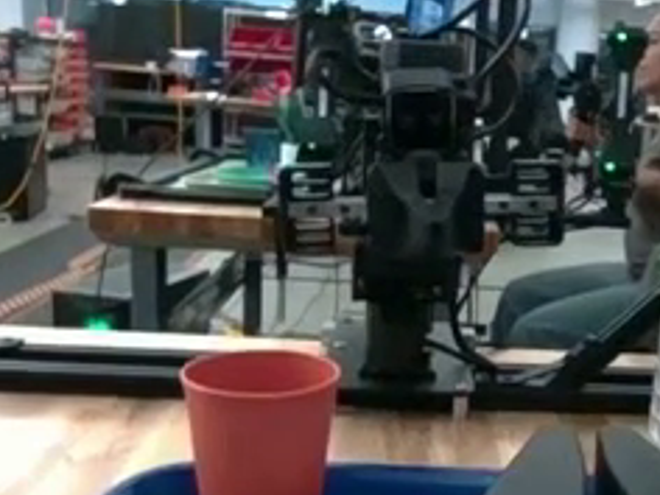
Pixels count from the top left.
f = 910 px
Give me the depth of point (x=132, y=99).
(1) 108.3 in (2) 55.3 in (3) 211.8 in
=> (3) 211.8 in
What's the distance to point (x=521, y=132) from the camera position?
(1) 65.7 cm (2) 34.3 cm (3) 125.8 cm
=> (1) 65.7 cm
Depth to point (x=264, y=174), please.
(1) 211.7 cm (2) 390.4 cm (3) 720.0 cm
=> (1) 211.7 cm
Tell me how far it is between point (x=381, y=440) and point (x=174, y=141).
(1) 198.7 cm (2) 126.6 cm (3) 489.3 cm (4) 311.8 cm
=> (3) 489.3 cm
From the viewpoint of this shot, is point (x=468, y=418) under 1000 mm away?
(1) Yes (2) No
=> (1) Yes
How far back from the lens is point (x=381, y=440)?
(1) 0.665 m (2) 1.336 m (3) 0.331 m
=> (1) 0.665 m
